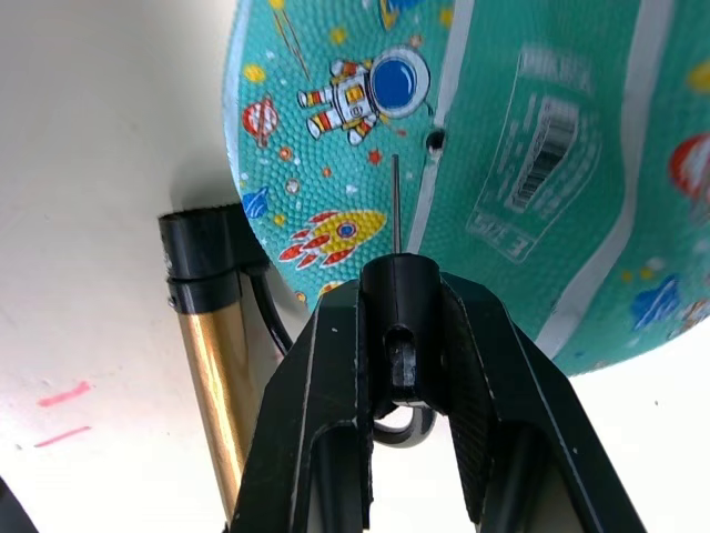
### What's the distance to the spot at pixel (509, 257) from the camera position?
About 12.0 centimetres from the camera.

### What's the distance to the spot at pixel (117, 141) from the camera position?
About 16.3 centimetres from the camera.

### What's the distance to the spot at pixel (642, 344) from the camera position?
About 10.4 centimetres from the camera.

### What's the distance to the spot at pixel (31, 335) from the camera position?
About 17.5 centimetres from the camera.

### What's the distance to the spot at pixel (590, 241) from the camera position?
About 10.4 centimetres from the camera.

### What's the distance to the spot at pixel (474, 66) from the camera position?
About 11.2 centimetres from the camera.

